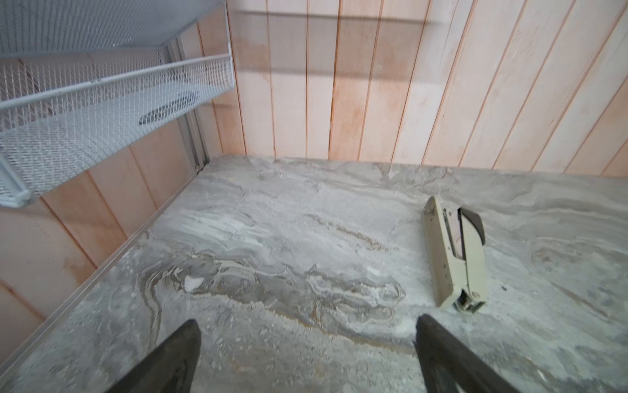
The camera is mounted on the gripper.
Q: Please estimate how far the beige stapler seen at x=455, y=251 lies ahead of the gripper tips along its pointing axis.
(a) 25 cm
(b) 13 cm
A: (b) 13 cm
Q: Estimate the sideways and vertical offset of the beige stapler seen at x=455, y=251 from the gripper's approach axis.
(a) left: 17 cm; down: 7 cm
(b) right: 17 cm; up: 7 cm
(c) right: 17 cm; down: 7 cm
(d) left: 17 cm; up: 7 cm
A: (c) right: 17 cm; down: 7 cm
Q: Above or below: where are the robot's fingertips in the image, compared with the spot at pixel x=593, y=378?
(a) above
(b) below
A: (a) above
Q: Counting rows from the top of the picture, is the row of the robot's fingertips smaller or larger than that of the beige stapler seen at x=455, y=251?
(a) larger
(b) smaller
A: (a) larger
